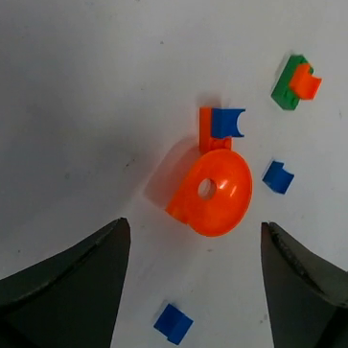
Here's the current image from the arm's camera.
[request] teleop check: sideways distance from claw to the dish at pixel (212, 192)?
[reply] 0.3 inches to the right
